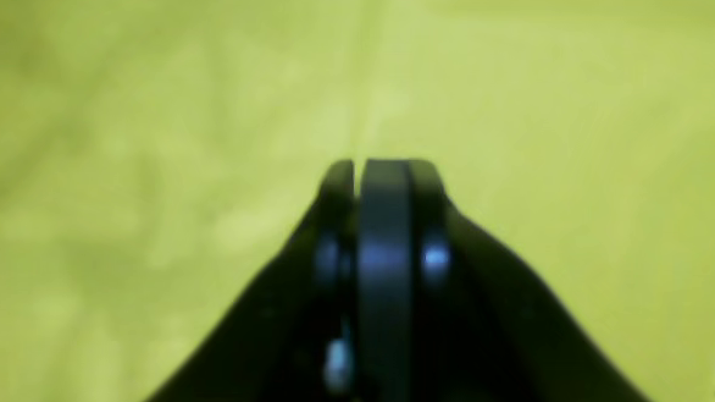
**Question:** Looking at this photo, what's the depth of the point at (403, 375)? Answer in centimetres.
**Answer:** Approx. 9.3 cm

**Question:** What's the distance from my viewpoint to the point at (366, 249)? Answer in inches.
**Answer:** Approx. 3.6 in

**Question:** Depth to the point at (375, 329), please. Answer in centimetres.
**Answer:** Approx. 9.2 cm

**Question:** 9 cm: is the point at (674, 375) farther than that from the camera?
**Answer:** Yes

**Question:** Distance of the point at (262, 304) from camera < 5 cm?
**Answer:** No

